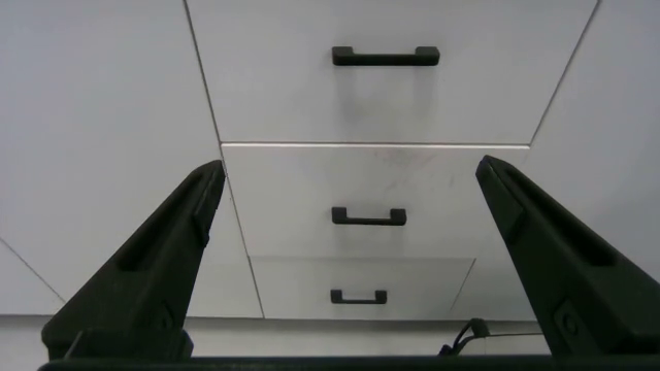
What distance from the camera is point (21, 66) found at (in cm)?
34.2

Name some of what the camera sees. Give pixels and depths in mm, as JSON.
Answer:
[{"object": "drawers", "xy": [382, 103], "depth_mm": 370}]

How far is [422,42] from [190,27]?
22.3cm

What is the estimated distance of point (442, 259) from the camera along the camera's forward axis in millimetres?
549

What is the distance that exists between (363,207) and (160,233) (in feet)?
1.275

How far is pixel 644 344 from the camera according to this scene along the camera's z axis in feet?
0.217

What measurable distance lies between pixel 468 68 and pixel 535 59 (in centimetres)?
6.7

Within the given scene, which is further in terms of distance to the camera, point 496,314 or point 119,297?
point 496,314

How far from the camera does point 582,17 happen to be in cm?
31.4

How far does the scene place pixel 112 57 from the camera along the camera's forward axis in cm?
33.6

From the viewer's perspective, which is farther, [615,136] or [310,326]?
[310,326]

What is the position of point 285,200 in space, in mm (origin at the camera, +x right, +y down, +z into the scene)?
(-59, 13, 461)

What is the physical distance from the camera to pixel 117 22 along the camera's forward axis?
0.314 meters

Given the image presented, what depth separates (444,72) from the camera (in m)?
0.348

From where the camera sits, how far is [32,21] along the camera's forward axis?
12.35 inches

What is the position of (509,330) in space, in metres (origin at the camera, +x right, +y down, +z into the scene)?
(0.372, 0.286, 0.689)

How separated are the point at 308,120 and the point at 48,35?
26.3cm

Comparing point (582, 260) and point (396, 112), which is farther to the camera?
point (396, 112)
